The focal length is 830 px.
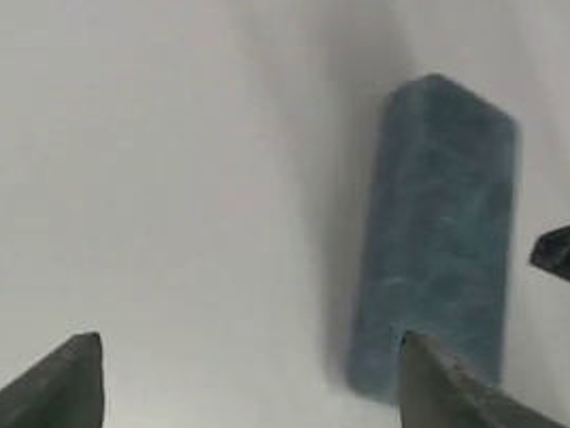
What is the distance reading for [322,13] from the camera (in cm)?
42.5

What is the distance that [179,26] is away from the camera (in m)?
0.37

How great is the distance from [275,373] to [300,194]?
85 mm

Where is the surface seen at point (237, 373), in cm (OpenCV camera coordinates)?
(-2.1, 6.6, 34.4)

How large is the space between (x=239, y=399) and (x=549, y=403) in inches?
7.39

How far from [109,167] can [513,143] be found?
0.676 feet

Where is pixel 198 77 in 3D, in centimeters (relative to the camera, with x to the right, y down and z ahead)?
(-3.9, -6.1, 37.3)

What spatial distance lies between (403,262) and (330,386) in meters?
0.07

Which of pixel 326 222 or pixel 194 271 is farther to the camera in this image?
pixel 326 222

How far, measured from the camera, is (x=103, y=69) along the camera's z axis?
348 mm

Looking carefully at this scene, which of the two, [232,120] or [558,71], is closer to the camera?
[232,120]

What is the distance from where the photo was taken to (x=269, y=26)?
1.322ft

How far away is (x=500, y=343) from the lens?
387mm

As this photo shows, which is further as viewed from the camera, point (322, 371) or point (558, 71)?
point (558, 71)

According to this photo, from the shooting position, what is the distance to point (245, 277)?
0.36 meters

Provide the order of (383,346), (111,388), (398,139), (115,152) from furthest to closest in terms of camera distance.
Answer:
1. (398,139)
2. (383,346)
3. (115,152)
4. (111,388)

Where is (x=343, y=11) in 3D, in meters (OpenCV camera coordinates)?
(0.029, -0.104, 0.433)

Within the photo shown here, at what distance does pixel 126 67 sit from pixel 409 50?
168 millimetres

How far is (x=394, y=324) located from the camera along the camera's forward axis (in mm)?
375

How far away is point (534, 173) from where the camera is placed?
482 millimetres

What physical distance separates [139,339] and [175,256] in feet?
0.13

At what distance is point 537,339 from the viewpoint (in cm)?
44.6

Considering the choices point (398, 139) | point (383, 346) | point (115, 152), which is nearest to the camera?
point (115, 152)
